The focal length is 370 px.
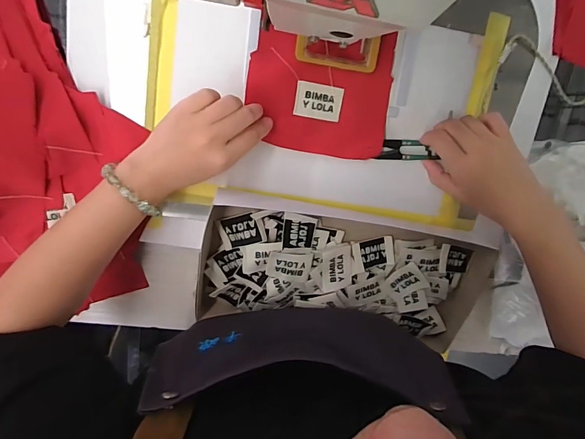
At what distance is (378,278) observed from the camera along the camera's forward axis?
0.435m

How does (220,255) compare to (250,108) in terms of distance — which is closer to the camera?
(250,108)

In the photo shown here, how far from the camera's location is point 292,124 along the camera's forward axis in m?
0.387

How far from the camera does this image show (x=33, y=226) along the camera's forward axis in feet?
1.257

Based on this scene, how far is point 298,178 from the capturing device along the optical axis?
1.309 feet

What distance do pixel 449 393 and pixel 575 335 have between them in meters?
0.196

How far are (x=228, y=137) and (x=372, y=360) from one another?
0.757ft

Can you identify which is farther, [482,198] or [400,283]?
[400,283]

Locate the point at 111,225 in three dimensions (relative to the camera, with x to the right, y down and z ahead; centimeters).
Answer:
(-16.3, 0.6, 33.8)

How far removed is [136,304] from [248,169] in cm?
21.3

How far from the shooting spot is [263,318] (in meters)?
0.392

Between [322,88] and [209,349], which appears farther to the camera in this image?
[322,88]

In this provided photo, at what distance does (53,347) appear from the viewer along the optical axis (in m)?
0.321

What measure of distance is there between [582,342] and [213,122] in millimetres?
429

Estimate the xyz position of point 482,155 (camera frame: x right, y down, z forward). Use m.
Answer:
(0.183, -0.062, 0.347)

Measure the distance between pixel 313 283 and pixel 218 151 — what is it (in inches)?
7.25

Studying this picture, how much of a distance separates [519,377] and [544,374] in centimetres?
2.5

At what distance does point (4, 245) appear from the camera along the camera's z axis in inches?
15.29

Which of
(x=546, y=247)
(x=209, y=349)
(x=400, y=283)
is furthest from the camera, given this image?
(x=400, y=283)

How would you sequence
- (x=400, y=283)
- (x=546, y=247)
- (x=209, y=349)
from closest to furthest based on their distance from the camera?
(x=209, y=349)
(x=546, y=247)
(x=400, y=283)

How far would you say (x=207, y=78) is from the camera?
1.219ft

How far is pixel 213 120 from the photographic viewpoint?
0.322m

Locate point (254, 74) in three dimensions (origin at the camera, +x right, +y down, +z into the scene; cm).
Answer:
(-3.8, -14.5, 36.7)
